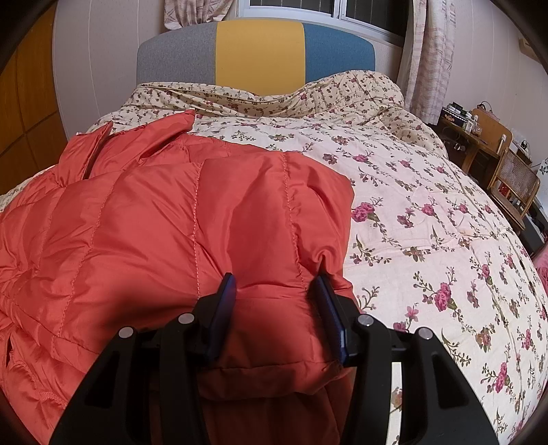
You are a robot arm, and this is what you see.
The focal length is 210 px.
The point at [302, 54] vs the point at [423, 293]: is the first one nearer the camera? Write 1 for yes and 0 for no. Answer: 0
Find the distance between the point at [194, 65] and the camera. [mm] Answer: 622 mm.
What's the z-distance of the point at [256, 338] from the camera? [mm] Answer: 86 mm.
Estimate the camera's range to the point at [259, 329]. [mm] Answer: 90 mm.
